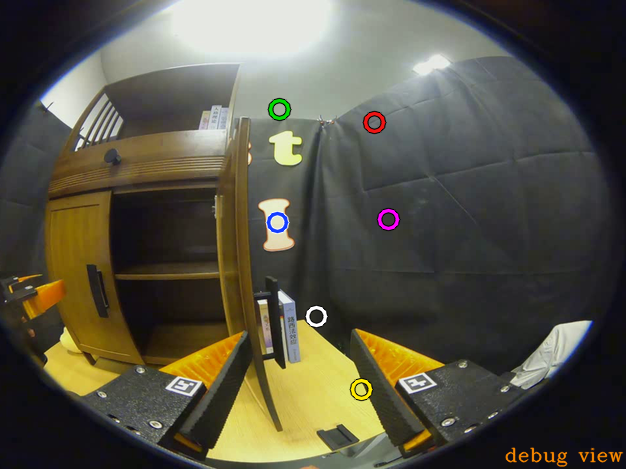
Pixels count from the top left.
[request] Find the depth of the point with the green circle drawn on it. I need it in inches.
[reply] ~50.8 inches
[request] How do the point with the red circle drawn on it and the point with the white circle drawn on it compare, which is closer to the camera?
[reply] the point with the red circle drawn on it
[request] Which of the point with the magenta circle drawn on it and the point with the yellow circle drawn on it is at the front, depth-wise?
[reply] the point with the yellow circle drawn on it
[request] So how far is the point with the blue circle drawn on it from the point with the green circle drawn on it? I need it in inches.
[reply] ~38.5 inches
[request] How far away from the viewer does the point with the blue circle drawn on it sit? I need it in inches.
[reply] ~48.3 inches
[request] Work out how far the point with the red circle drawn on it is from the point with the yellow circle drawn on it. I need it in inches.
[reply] ~47.6 inches
